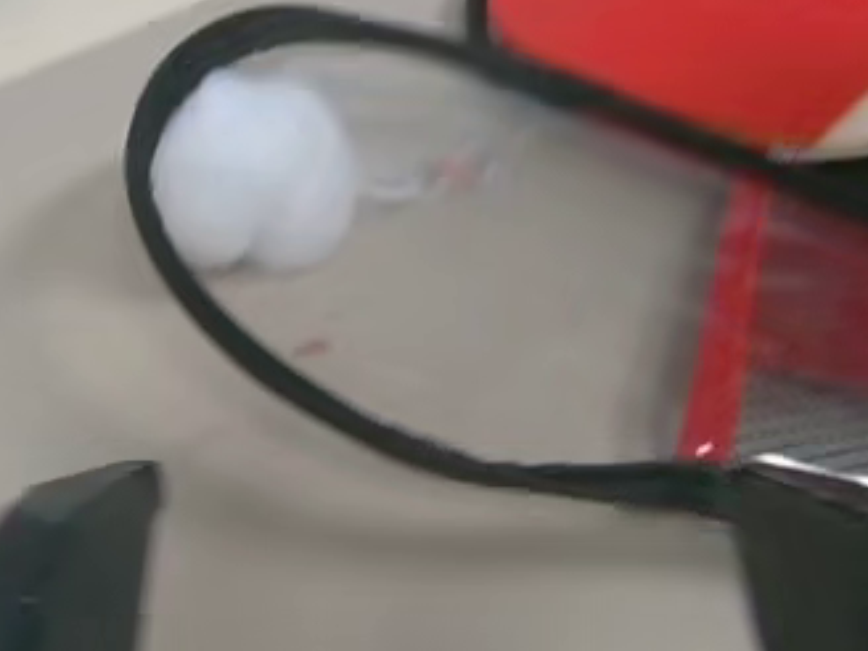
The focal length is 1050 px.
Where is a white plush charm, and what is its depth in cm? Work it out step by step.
Location: (258, 170)
Endpoints: (256, 75), (256, 263)
Apparent size = 263 - 75 = 188 px
Actual size ≈ 5.1 cm
Distance from the camera = focal length × actual size / apparent size = 1050 × 5.1 / 188 = 28.5 cm
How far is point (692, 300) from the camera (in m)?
0.280
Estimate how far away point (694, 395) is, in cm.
23.8
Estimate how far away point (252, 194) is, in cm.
26.7
